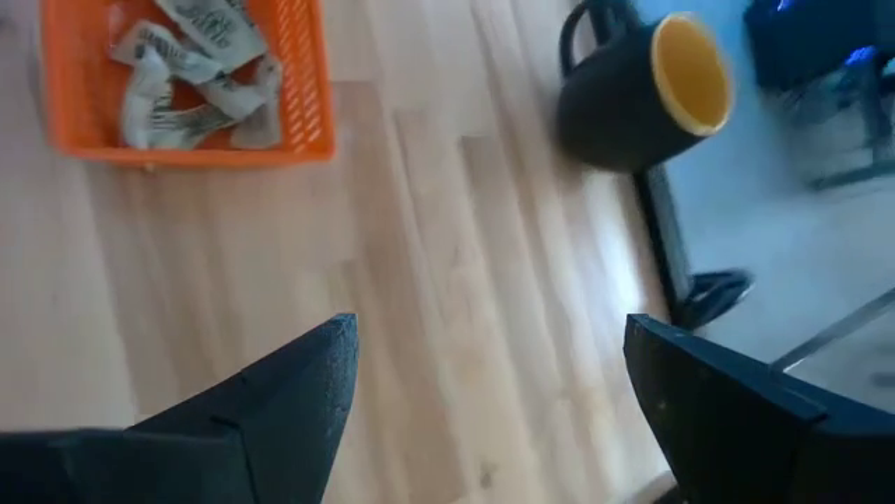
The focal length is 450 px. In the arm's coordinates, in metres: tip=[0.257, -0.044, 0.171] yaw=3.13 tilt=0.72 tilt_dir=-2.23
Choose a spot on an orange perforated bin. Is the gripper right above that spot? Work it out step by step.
Orange perforated bin: at (86, 23)
Spot straight below the gripper: (326, 335)
Offset right in the image ≈ -0.134 m
Offset up in the image ≈ 0.157 m
Image right, in the arm's axes = (cos(yaw), sin(yaw)) = (cos(3.13), sin(3.13)) = (-1.000, 0.012)
Image up, in the arm's axes = (-sin(yaw), cos(yaw)) = (-0.012, -1.000)
Move = offset right · image right + offset up · image up = -0.134 · (-1.000, 0.012) + 0.157 · (-0.012, -1.000) = (0.132, -0.159) m
Goal = tip + move = (0.257, -0.044) + (0.132, -0.159) = (0.389, -0.203) m
Length of the move = √(0.132² + (-0.159)²) = 0.207 m
Lined up (within 0.02 m)? 0.207 ≥ 0.02, so no
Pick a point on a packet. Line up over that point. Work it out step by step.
Packet: at (197, 69)
Spot straight below the gripper: (326, 335)
Offset right in the image ≈ -0.081 m
Offset up in the image ≈ 0.133 m
Image right, in the arm's axes = (cos(yaw), sin(yaw)) = (cos(3.13), sin(3.13)) = (-1.000, 0.012)
Image up, in the arm's axes = (-sin(yaw), cos(yaw)) = (-0.012, -1.000)
Move = offset right · image right + offset up · image up = -0.081 · (-1.000, 0.012) + 0.133 · (-0.012, -1.000) = (0.079, -0.134) m
Goal = tip + move = (0.257, -0.044) + (0.079, -0.134) = (0.336, -0.178) m
Length of the move = √(0.079² + (-0.134)²) = 0.156 m
Lined up already (within 0.02 m)? 0.156 ≥ 0.02, so no
